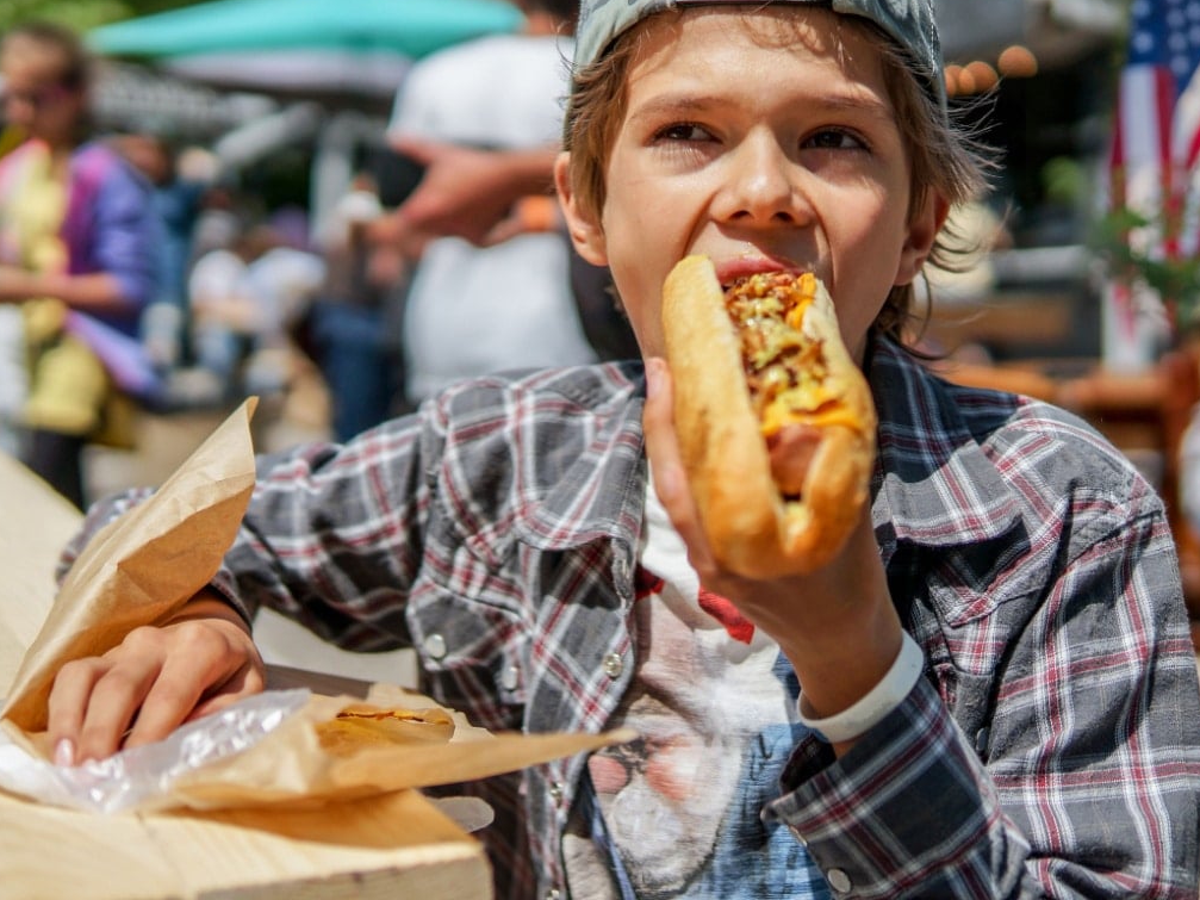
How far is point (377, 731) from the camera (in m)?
1.30
